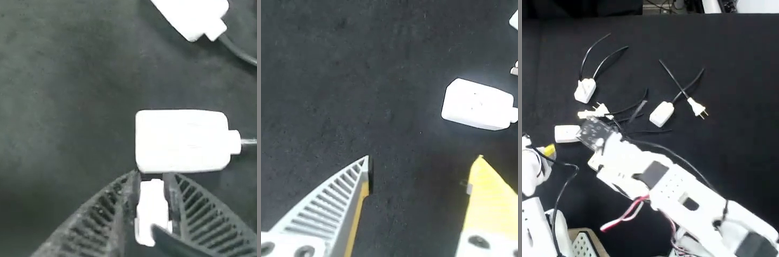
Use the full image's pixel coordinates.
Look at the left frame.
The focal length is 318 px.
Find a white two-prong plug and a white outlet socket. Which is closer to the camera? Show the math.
White two-prong plug: at (151, 213), depth ≈ 11.8 cm
White outlet socket: at (181, 141), depth ≈ 16.5 cm
Depths: 11.8 < 16.5
Closer: white two-prong plug
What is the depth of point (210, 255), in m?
0.084
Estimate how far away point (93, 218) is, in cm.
10.3
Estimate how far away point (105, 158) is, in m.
0.182
